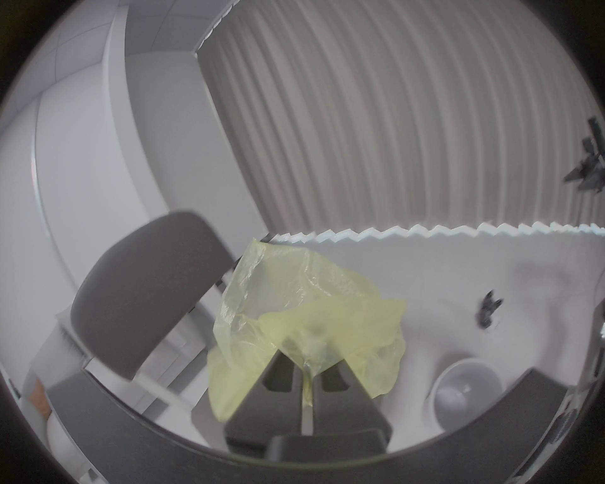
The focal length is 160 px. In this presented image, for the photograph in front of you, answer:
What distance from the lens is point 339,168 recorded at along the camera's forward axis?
127.9 cm

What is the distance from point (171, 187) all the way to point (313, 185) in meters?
1.38

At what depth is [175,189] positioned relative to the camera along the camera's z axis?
1.27m

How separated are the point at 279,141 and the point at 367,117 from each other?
0.84 metres

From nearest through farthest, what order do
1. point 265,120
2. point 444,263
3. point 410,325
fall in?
point 410,325, point 444,263, point 265,120

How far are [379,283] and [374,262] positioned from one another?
0.23 m

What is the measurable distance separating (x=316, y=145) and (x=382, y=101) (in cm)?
63.8

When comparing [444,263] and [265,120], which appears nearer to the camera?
[444,263]

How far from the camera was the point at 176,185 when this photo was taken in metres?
1.28

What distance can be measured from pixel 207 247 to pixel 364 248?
48.78 inches

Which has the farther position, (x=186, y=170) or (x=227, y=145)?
(x=227, y=145)

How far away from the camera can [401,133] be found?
91.4cm

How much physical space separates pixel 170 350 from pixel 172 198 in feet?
4.22

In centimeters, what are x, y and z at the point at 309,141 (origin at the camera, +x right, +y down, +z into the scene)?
(5.7, -87.8, 127.2)

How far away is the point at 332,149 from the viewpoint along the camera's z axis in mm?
1223

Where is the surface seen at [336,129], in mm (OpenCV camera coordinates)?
(261, -894, 1117)

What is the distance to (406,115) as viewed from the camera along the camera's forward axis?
0.81 m

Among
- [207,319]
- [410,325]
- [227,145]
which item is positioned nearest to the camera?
[410,325]

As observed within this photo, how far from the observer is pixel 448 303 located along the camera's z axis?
630mm

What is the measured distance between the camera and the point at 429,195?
1009 millimetres

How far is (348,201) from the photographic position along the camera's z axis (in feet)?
4.59

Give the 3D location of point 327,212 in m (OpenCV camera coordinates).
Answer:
(0.240, -0.299, 1.567)

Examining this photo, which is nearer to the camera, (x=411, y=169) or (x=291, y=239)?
(x=411, y=169)
